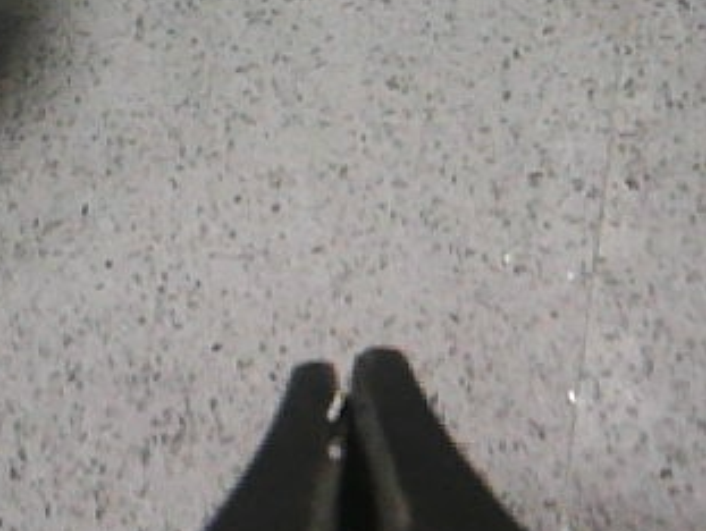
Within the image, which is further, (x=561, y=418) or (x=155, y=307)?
(x=155, y=307)

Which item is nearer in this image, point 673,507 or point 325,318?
point 673,507

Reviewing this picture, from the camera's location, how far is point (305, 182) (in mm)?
274

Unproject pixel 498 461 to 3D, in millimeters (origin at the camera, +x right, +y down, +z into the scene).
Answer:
(30, 40, 236)

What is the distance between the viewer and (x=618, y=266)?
0.250 metres

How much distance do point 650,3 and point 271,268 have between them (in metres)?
0.117

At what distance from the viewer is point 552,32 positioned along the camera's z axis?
0.923ft

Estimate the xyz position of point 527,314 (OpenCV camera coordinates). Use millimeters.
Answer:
(38, 10, 249)

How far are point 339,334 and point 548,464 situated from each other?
53mm

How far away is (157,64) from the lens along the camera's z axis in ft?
0.983

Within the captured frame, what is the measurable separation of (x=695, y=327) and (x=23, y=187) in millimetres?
168

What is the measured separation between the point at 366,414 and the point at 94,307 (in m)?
0.180

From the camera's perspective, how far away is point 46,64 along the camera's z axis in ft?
1.006

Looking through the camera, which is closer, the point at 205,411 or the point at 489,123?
the point at 205,411

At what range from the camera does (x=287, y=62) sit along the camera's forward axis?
0.292 metres

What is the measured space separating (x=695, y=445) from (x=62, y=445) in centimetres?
13.5

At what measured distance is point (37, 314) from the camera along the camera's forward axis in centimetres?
27.1

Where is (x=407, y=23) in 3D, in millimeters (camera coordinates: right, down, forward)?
(14, -64, 291)

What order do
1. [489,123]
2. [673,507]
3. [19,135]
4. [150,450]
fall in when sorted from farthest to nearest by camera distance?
[19,135] > [489,123] > [150,450] > [673,507]

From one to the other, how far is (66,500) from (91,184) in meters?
0.080

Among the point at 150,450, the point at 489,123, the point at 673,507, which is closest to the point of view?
the point at 673,507

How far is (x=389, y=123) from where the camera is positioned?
27.8cm

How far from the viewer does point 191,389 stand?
0.255 m
